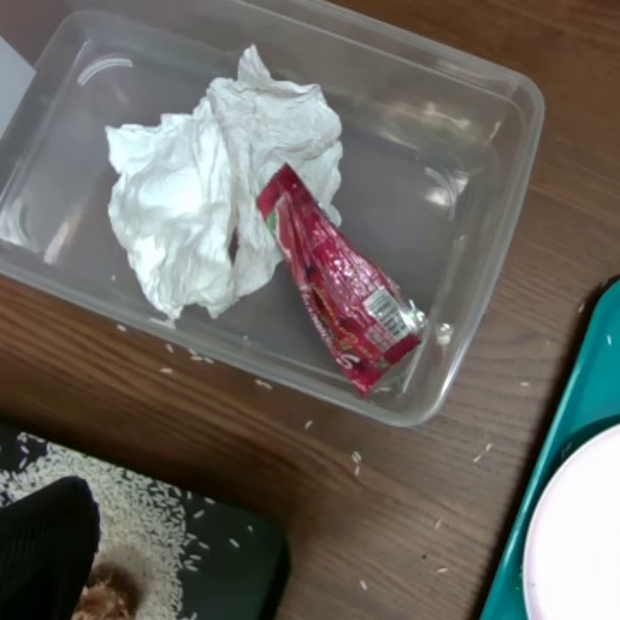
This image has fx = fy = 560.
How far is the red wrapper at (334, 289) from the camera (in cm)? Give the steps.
True span ≈ 12.9 cm
Edges: (257, 202), (397, 360)
Apparent span = √((397 - 257)² + (360 - 202)²) = 211 px
Depth = focal length × true span / apparent span = 560 × 12.9 / 211 = 34.2 cm
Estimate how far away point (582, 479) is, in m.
0.34
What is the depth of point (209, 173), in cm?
34.8
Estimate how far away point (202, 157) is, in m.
0.35
